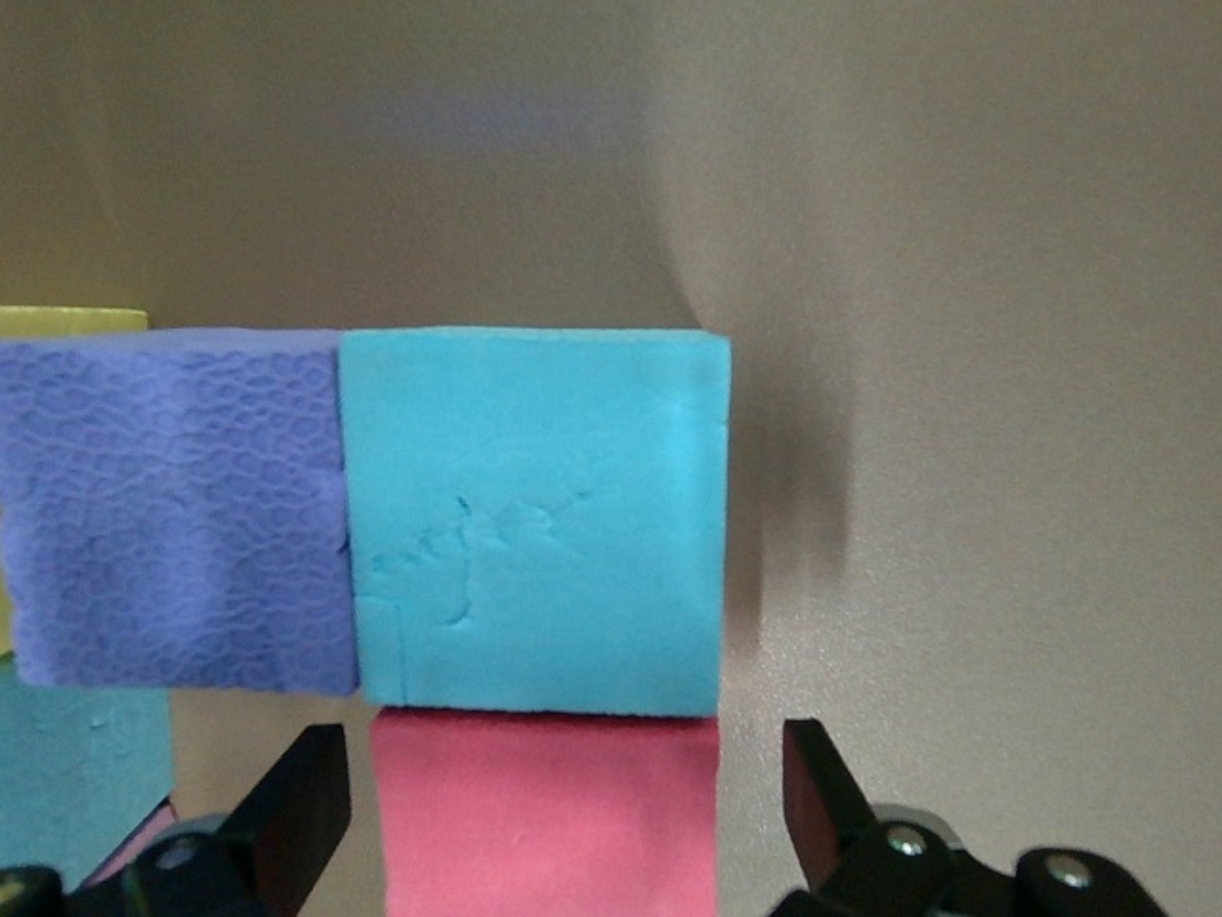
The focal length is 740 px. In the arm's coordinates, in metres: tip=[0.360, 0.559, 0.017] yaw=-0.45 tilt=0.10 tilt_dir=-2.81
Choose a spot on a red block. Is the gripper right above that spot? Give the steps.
Red block: pixel (545, 814)
Where the gripper would land: (566, 730)
Error right in the image ≈ 0.002 m
Error up in the image ≈ 0.008 m, after correcting for the viewing angle (in raw pixels, the point is below the landing spot)
Image right, in the arm's axes = (cos(yaw), sin(yaw)) = (cos(-0.45), sin(-0.45)) = (0.900, -0.435)
Image up, in the arm's axes = (-sin(yaw), cos(yaw)) = (0.435, 0.900)
Move = error right * image right + error up * image up = 0.002 * (0.900, -0.435) + 0.008 * (0.435, 0.900) = (0.005, 0.006) m
New position = tip + move = (0.360, 0.559) + (0.005, 0.006) = (0.365, 0.565) m
Distance to move = sqrt(0.005^2 + 0.006^2) = 0.008 m
Lined up (within 0.02 m)? 0.008 < 0.02, so yes
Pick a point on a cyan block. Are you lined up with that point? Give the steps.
Cyan block: pixel (533, 514)
Where the gripper would land: (566, 730)
Error right in the image ≈ 0.001 m
Error up in the image ≈ 0.059 m
Image right, in the arm's axes = (cos(yaw), sin(yaw)) = (cos(-0.45), sin(-0.45)) = (0.900, -0.435)
Image up, in the arm's axes = (-sin(yaw), cos(yaw)) = (0.435, 0.900)
Move = error right * image right + error up * image up = 0.001 * (0.900, -0.435) + 0.059 * (0.435, 0.900) = (0.027, 0.053) m
New position = tip + move = (0.360, 0.559) + (0.027, 0.053) = (0.387, 0.612) m
Distance to move = sqrt(0.027^2 + 0.053^2) = 0.059 m
Lined up (within 0.02 m)? 0.059 >= 0.02, so no
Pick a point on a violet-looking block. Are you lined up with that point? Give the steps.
Violet-looking block: pixel (184, 507)
Where the gripper would land: (566, 730)
Error right in the image ≈ -0.053 m
Error up in the image ≈ 0.061 m
Image right, in the arm's axes = (cos(yaw), sin(yaw)) = (cos(-0.45), sin(-0.45)) = (0.900, -0.435)
Image up, in the arm's axes = (-sin(yaw), cos(yaw)) = (0.435, 0.900)
Move = error right * image right + error up * image up = -0.053 * (0.900, -0.435) + 0.061 * (0.435, 0.900) = (-0.021, 0.078) m
New position = tip + move = (0.360, 0.559) + (-0.021, 0.078) = (0.339, 0.637) m
Distance to move = sqrt((-0.021)^2 + 0.078^2) = 0.081 m
Lined up (within 0.02 m)? 0.081 >= 0.02, so no
